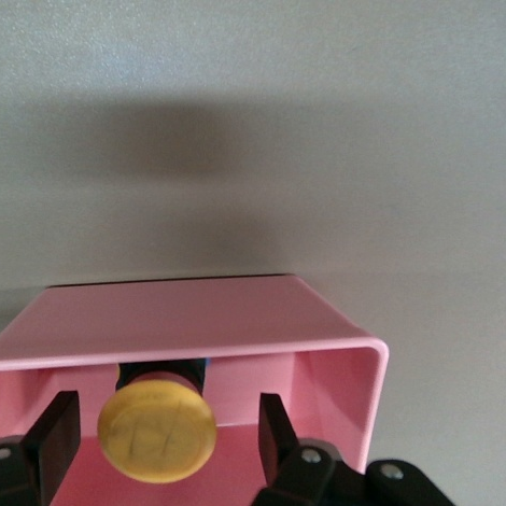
| the yellow button seen at (156, 434) distance to camera (inches) | 5 |
